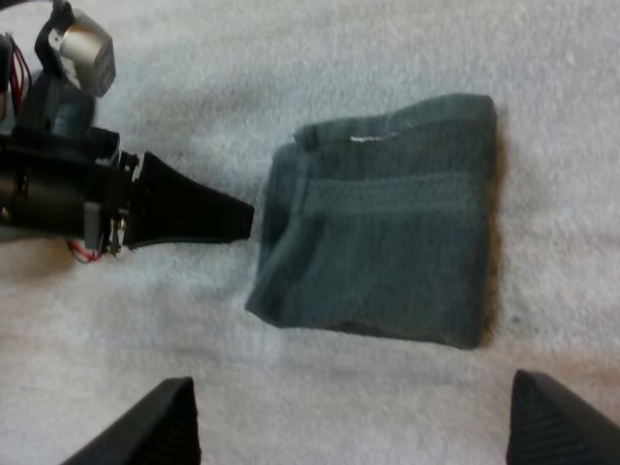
**Question:** Locate a folded towel and estimate the distance from the camera (cm).
**Answer:** [387, 242], 36.5 cm

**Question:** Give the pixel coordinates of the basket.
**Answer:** I don't see any basket in this image.

